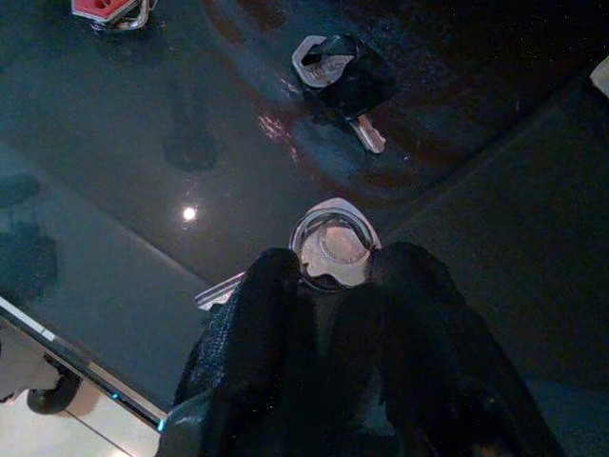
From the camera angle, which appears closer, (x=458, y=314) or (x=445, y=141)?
(x=458, y=314)

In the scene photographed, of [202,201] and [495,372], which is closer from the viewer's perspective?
[495,372]

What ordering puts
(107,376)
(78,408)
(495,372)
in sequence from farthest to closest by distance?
1. (78,408)
2. (107,376)
3. (495,372)

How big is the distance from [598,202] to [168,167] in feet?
0.494

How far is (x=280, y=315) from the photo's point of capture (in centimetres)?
7.4

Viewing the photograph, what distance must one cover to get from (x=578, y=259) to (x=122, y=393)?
0.503ft

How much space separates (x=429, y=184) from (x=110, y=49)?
0.131 m

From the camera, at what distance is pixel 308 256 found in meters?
0.119

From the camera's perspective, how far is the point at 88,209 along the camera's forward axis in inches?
5.26

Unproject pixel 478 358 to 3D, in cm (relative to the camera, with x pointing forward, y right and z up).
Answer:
(6.4, 2.9, -2.3)

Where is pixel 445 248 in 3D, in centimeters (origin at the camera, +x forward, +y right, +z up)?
(12.7, 4.7, -0.8)

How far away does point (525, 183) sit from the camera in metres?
0.133

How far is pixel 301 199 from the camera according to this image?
133 mm

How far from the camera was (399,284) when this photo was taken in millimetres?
85

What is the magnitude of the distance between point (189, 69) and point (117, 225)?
0.064 meters

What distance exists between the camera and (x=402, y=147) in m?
0.136

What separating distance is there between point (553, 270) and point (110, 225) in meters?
0.151

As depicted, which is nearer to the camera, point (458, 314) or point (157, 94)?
point (458, 314)

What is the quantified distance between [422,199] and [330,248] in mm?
40

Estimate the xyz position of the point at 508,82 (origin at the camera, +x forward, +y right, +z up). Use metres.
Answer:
(0.139, 0.076, 0.052)

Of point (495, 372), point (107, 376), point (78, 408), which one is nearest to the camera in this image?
point (495, 372)

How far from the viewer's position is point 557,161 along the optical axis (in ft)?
0.439

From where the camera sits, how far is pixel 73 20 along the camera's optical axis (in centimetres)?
14.9
